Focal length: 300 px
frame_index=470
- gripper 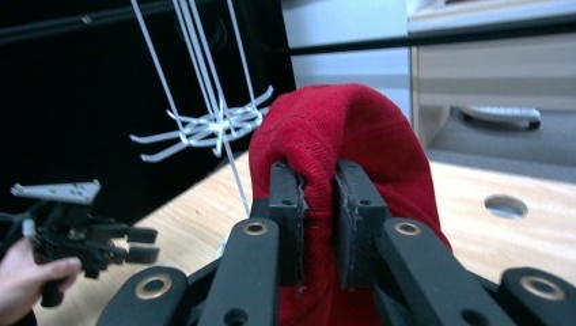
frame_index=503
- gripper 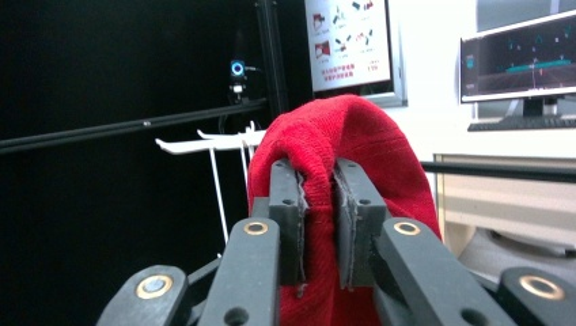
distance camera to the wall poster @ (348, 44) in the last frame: 60.4 inches
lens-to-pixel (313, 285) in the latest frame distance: 3.6 inches
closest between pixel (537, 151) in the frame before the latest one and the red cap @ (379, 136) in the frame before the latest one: The red cap @ (379, 136) in the frame before the latest one
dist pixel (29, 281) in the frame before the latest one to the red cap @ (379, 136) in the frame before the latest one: 16.2 inches
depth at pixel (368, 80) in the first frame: 61.6 inches
